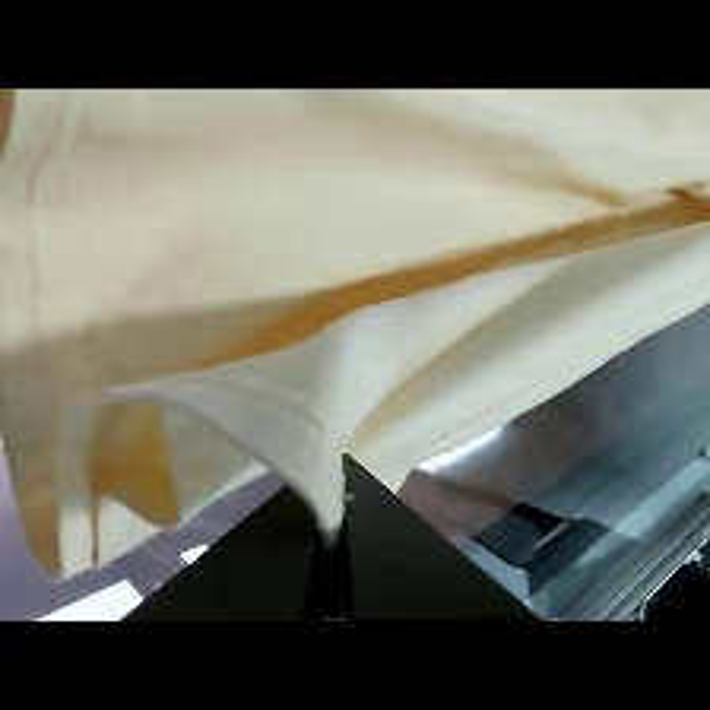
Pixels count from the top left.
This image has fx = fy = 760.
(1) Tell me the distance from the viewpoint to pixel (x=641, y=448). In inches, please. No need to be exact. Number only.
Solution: 27
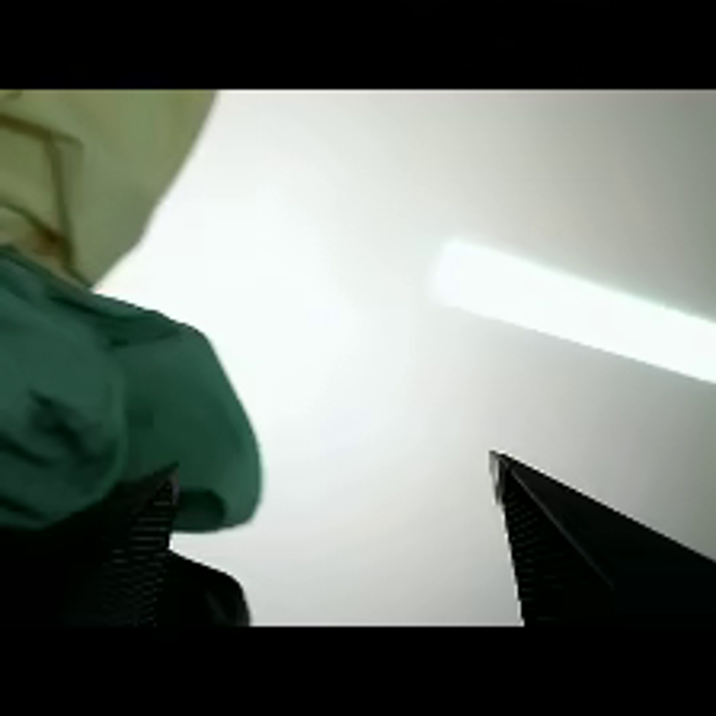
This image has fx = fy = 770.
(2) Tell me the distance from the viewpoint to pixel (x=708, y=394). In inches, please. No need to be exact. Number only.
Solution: 15
